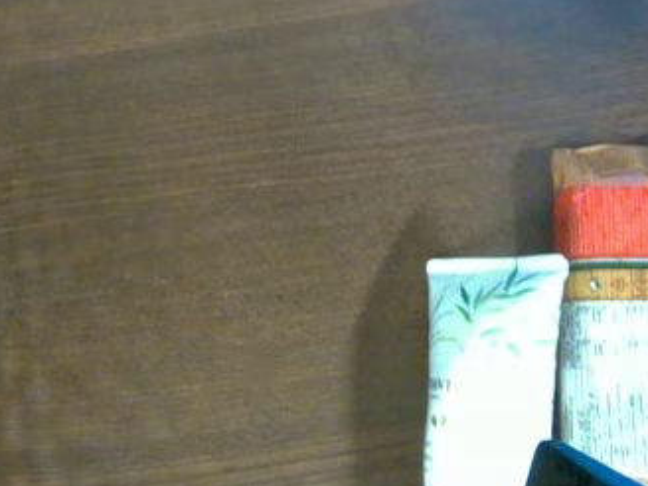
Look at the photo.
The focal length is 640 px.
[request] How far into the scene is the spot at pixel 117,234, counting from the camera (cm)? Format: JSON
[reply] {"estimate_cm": 36.4}
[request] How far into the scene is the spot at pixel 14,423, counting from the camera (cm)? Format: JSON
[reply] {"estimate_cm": 33.5}
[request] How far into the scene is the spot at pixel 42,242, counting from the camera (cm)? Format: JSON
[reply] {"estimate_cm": 36.0}
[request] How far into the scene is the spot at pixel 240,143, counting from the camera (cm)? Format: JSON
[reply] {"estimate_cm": 38.1}
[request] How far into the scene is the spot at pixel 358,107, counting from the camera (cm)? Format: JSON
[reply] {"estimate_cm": 39.1}
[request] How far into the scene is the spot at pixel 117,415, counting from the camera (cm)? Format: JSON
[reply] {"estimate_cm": 34.0}
